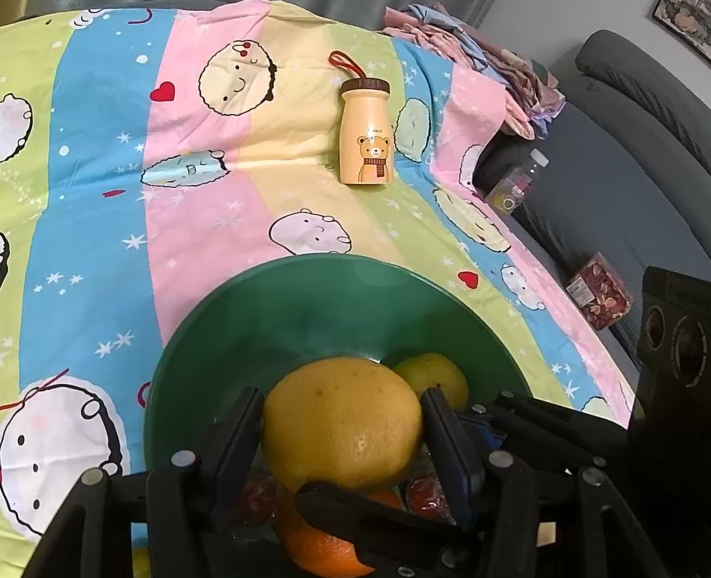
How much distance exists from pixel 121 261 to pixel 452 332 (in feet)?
0.843

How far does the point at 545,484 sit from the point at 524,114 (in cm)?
65.8

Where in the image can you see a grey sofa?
[640,174]

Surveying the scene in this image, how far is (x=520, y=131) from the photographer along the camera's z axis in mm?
516

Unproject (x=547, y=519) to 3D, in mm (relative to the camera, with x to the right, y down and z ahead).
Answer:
(52, 59, 60)

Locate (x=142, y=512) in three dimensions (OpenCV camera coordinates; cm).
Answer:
(-5.6, 5.8, 5.9)

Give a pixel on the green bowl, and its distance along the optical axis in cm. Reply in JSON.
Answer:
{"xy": [291, 303], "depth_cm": 19.1}

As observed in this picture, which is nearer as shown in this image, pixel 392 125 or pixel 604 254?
pixel 392 125

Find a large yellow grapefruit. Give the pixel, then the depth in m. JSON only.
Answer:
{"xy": [342, 424], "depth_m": 0.092}

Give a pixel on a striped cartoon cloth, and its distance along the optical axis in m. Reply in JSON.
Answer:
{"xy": [93, 185], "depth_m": 0.262}

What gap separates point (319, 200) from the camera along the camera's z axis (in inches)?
14.14

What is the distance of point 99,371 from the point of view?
0.160 metres

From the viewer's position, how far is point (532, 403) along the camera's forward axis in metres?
0.141

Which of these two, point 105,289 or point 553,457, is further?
point 105,289

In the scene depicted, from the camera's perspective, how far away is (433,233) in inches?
16.06

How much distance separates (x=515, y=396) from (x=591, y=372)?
359 millimetres

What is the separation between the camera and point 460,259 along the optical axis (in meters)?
0.391

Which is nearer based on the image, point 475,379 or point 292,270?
point 292,270

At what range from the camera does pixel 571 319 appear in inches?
18.24

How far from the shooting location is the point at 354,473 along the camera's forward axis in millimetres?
88

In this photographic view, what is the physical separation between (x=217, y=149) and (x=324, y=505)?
1.234 ft
